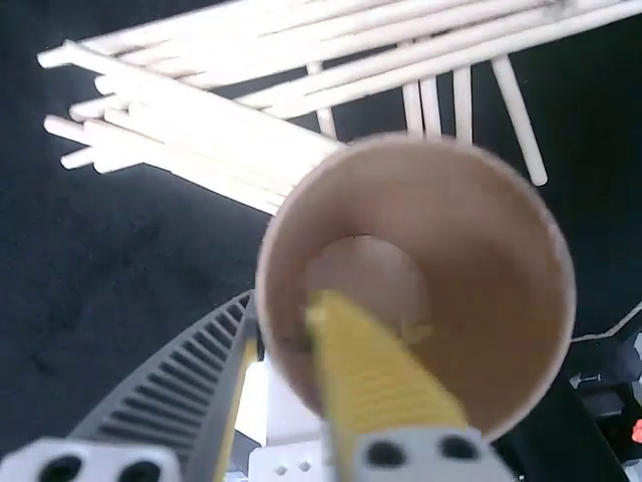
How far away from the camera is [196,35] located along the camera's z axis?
0.510 ft

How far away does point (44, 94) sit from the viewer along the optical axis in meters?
0.165

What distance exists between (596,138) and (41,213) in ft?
0.768

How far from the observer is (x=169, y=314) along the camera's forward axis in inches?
8.97

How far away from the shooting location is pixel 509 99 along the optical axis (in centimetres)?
17.7

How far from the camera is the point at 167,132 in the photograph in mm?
173

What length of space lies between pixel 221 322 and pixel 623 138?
182 mm

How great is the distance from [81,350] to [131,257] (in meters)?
0.071

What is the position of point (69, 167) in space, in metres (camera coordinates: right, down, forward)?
(-0.095, -0.027, 0.182)

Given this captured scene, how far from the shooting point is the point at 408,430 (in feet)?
0.259

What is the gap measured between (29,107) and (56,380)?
156 millimetres

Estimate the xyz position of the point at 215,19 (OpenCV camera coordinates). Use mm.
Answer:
(-31, -72, 153)

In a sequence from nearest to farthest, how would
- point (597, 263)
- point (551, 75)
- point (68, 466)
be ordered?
point (68, 466)
point (551, 75)
point (597, 263)

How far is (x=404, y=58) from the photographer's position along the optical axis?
0.165 metres

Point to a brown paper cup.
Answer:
(421, 291)

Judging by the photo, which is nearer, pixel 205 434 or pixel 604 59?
pixel 205 434

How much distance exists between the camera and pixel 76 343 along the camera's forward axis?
0.237 m

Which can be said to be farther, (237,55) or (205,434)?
(237,55)
